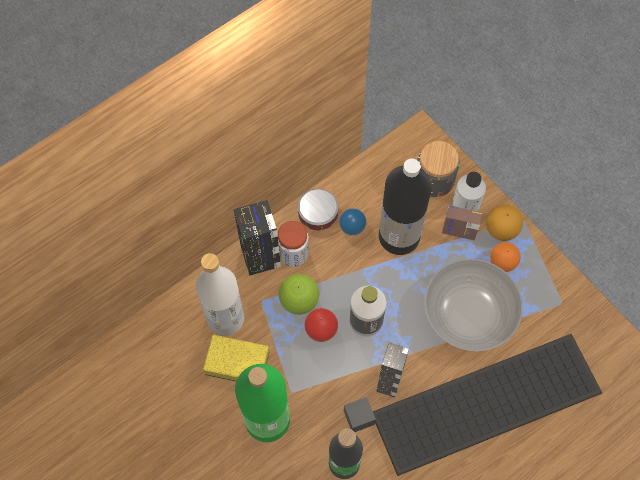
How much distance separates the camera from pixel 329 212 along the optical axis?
200.9 cm

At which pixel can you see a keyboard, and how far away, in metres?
(485,404), 1.863 metres

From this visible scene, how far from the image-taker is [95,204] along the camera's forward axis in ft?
6.393

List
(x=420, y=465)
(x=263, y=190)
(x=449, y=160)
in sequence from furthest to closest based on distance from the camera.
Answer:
(x=263, y=190) → (x=449, y=160) → (x=420, y=465)

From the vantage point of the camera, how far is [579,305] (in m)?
1.962

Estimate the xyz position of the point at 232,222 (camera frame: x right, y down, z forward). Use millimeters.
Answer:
(-224, -45, 2463)

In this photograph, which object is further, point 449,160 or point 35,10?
point 35,10

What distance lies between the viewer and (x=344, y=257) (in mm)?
2006

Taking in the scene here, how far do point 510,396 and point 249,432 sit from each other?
20.06 inches

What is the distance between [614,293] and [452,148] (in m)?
0.972

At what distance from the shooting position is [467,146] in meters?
2.904

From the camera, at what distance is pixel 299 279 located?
1.908 m

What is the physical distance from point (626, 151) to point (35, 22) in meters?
1.896

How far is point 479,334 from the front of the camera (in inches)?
76.06

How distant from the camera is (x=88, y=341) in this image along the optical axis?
7.988ft

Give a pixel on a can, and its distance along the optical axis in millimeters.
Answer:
(318,209), 2012 millimeters

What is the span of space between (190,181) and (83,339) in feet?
1.810

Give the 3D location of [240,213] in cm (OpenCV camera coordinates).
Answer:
(-15.2, -5.1, 184.0)

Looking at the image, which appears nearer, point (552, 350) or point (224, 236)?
point (552, 350)
